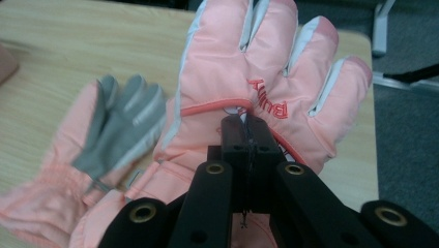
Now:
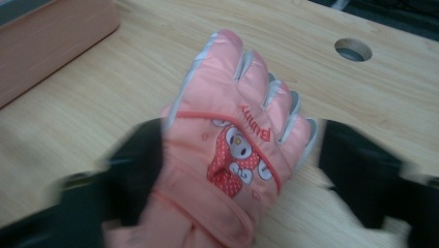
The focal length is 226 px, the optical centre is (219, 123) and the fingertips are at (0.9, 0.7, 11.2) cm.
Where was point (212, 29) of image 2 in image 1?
[100, 53]
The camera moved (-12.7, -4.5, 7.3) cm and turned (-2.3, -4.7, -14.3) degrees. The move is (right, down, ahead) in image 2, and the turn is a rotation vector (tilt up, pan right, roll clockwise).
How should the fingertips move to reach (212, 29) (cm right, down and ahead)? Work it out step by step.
Match in image 1: (100, 53)
Lens distortion: small
With the camera's turn undone = (100, 53) rotated by (2.3, 4.7, 14.3) degrees = (142, 21)
Disparity in x = 142 - 212 = -70 px
Pixels from centre = 142 - 219 = -77 px
Depth = (focal length * move right - pixels from centre * move ahead) / disparity = (226 * (-12.7) - (-77) * 7.3) / (-70) = (-2870.2 - (-562.1)) / (-70) = -2308.1 / (-70) = 33.0 cm
Right of the camera ≈ -0.9 cm
Down from the camera ≈ -13.9 cm
From the fingertips = (right, down, depth) - fingertips = (-0.9, -13.9, 33.0) - (0.9, 0.7, 11.2) = (-1.8, -14.6, 21.8) cm
Between the fingers? no
